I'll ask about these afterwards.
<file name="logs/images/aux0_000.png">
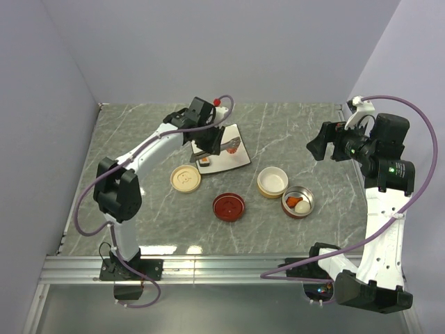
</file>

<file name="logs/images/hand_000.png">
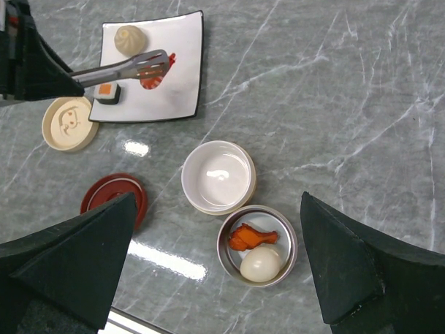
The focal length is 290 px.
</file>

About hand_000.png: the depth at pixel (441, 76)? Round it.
Looks like 0.44 meters.
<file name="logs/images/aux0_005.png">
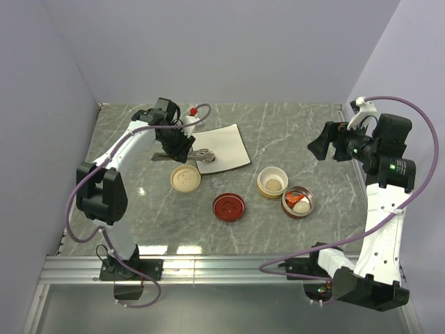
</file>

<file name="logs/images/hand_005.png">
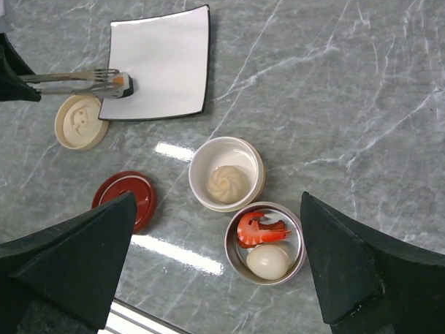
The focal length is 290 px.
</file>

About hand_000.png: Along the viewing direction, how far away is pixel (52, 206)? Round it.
Approximately 0.56 meters.
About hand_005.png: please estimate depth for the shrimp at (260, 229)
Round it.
That's 0.41 meters.
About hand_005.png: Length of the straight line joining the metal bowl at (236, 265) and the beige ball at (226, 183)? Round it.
Roughly 0.12 meters.
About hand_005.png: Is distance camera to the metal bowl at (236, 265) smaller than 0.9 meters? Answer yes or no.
Yes.
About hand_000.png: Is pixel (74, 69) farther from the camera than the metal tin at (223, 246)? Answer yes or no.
Yes.
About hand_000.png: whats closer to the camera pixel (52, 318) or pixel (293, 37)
Pixel (52, 318) is the nearer one.
